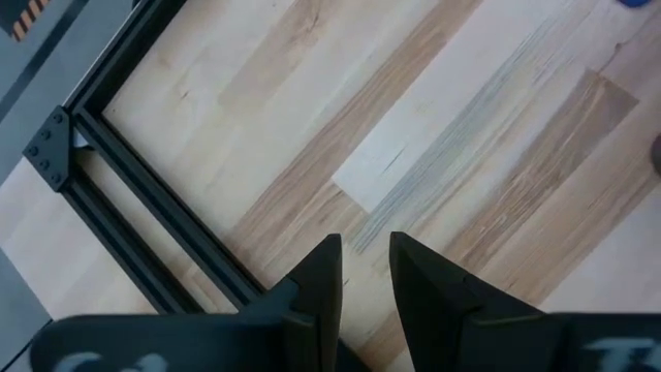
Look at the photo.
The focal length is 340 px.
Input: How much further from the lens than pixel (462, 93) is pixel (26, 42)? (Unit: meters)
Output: 1.323 m
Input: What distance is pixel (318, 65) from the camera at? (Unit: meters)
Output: 0.288 m
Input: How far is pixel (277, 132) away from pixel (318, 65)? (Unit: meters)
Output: 0.068 m
